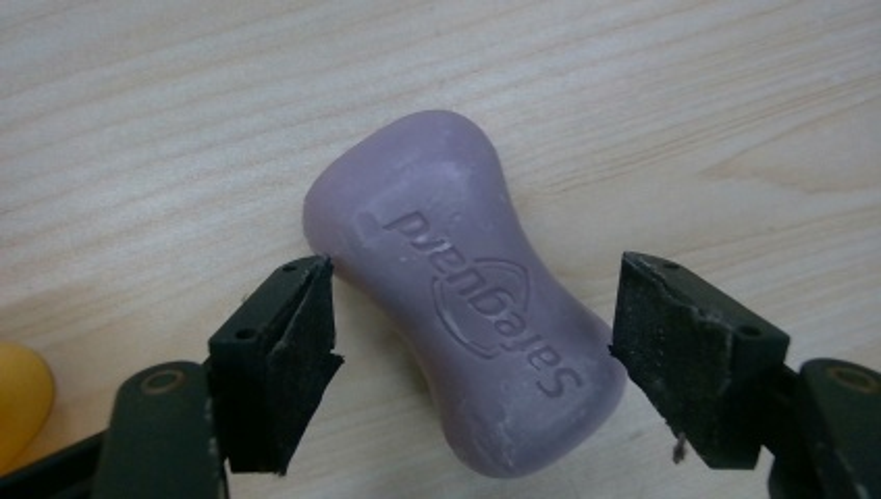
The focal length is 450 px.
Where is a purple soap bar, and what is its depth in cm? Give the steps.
Pixel: (412, 223)
Endpoints: (364, 142), (575, 443)
Size in the image = sqrt((575 - 364)**2 + (443 - 142)**2) = 368 px
Real size ~ 8.6 cm
Depth = focal length * real size / size in the image = 450 * 8.6 / 368 = 10.5 cm
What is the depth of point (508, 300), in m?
0.105
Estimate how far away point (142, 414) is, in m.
0.057
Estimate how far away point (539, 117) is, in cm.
13.6
